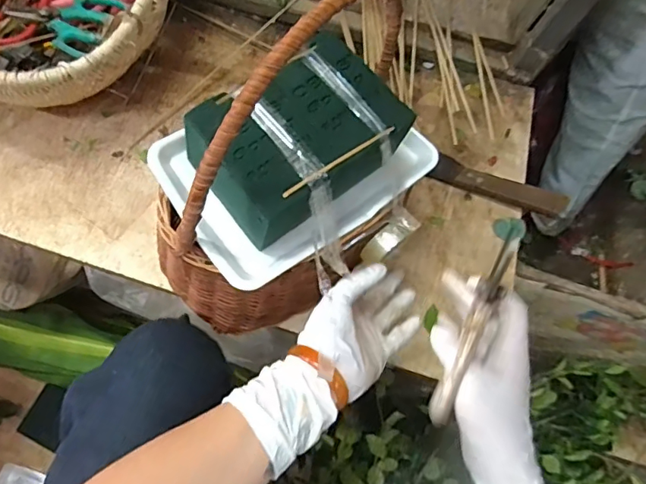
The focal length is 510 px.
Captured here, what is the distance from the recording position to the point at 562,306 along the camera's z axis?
29.92 inches

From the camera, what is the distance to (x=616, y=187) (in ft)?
3.695

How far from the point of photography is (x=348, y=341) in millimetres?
448

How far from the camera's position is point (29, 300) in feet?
2.468

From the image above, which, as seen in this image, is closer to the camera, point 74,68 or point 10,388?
point 74,68

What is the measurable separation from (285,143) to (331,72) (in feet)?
0.268

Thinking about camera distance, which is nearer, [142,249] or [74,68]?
[74,68]

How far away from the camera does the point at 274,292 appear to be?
0.491 m

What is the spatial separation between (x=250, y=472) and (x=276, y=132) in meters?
0.246

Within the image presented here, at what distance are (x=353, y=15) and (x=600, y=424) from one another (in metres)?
0.717

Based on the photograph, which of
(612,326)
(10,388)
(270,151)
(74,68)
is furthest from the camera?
(10,388)

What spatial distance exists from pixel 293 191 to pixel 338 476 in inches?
23.75

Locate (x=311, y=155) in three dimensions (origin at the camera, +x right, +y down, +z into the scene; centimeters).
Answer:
(-1.0, -6.7, 39.3)

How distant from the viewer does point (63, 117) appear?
59.3 cm

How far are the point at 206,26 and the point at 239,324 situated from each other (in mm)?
433

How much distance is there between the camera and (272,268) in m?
0.424

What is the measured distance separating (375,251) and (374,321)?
0.235 feet

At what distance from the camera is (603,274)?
1.089 metres

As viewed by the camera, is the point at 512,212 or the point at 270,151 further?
the point at 512,212

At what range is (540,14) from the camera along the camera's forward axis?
2.185 ft

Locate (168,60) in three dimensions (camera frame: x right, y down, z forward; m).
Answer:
(-0.212, -0.249, 0.664)

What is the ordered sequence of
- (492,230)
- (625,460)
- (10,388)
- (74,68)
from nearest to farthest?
(74,68), (492,230), (10,388), (625,460)

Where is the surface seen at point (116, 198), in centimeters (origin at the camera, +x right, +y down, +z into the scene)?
(-24.5, -5.2, 57.8)
